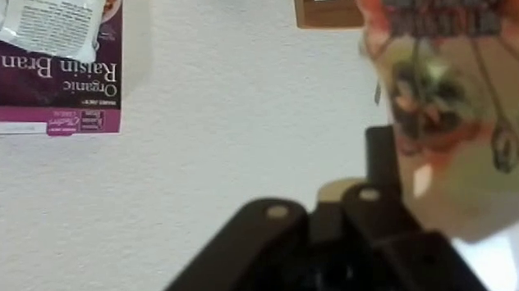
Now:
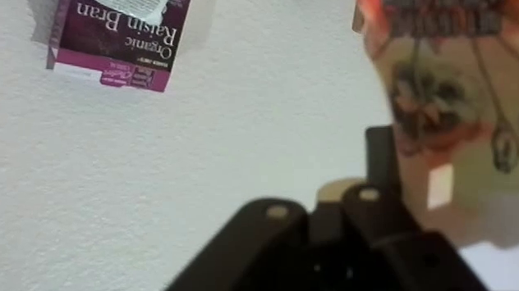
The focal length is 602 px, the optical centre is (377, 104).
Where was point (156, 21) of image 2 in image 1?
[90, 58]
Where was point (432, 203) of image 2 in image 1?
moved
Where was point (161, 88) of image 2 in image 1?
[115, 129]
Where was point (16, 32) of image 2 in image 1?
out of view
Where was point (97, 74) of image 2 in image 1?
[42, 126]
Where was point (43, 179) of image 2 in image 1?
[13, 254]
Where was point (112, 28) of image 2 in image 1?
[45, 75]
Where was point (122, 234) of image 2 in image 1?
out of view
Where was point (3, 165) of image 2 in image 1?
out of view
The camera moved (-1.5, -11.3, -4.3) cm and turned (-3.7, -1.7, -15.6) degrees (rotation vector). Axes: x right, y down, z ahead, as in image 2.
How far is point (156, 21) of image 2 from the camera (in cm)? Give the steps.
In image 1: (90, 58)
Lens distortion: small
With the camera's turn undone = (90, 58) rotated by (3.7, 1.7, 15.6) degrees = (136, -53)
Disparity in y = -53 - 21 = -74 px
Pixels from centre = -53 - 104 = -157 px
Depth = (focal length · move down - pixels from centre · move ahead) / disparity = (602 · (-11.3) - (-157) · (-4.3)) / (-74) = (-6802.6 - 675.1) / (-74) = -7477.7 / (-74) = 101.0 cm
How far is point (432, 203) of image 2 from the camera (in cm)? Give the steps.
In image 1: it moved, so can't triangulate
Depth ≈ 13.5 cm
